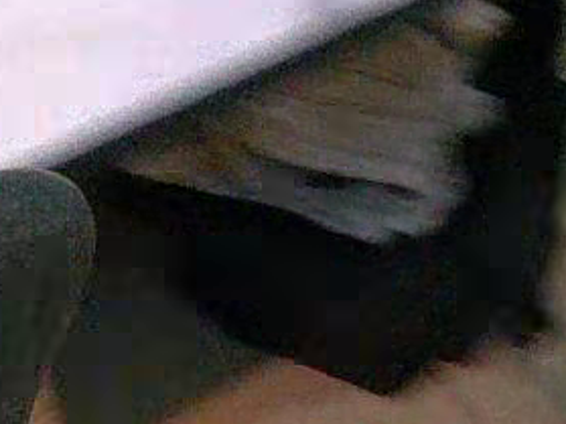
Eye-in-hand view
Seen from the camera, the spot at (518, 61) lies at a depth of 89.2 cm.
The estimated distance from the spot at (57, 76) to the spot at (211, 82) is 4.1 cm.
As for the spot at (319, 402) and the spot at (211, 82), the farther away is the spot at (319, 402).
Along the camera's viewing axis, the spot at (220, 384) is 90.0 cm out.
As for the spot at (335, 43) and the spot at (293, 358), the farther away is the spot at (293, 358).
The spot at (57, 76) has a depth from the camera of 20.8 cm.
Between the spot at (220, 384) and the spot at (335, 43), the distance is 73.3 cm.
